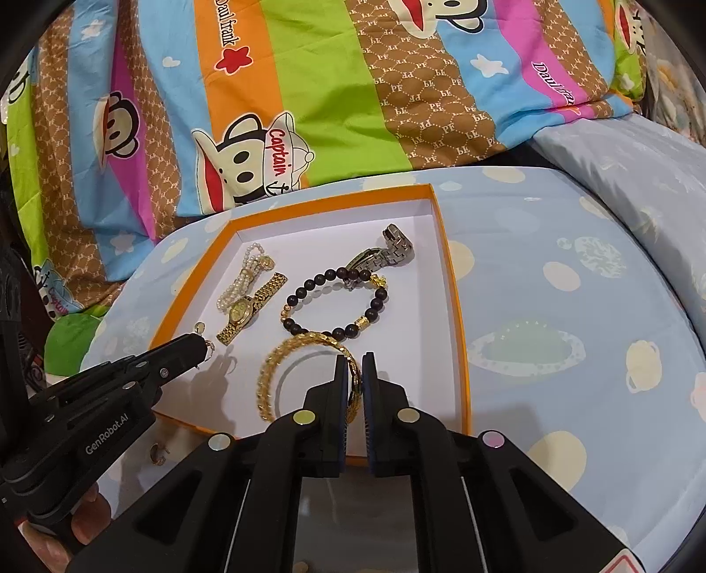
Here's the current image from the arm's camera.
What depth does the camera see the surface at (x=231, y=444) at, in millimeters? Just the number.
62

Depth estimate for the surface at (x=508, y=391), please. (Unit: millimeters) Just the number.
117

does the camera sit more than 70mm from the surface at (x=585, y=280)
yes

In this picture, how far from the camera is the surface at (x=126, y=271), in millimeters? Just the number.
455

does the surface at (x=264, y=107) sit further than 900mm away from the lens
no

